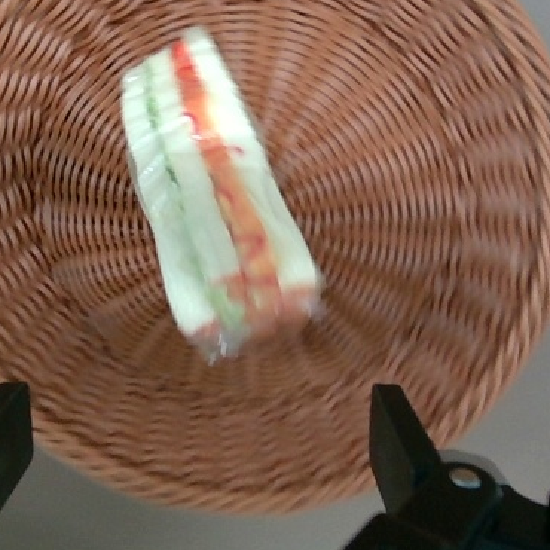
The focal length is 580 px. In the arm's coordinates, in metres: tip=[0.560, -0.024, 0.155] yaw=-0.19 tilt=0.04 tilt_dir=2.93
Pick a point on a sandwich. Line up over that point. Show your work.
Sandwich: at (216, 202)
Spot straight below the gripper: (212, 361)
Error right in the image ≈ 0.001 m
Error up in the image ≈ 0.048 m
Image right, in the arm's axes = (cos(yaw), sin(yaw)) = (cos(-0.19), sin(-0.19)) = (0.982, -0.189)
Image up, in the arm's axes = (-sin(yaw), cos(yaw)) = (0.189, 0.982)
Move = error right * image right + error up * image up = 0.001 * (0.982, -0.189) + 0.048 * (0.189, 0.982) = (0.010, 0.047) m
Target = tip + move = (0.560, -0.024) + (0.010, 0.047) = (0.570, 0.023) m
Distance to move = sqrt(0.010^2 + 0.047^2) = 0.048 m
Lined up to begin with (within 0.02 m)? 0.048 >= 0.02, so no
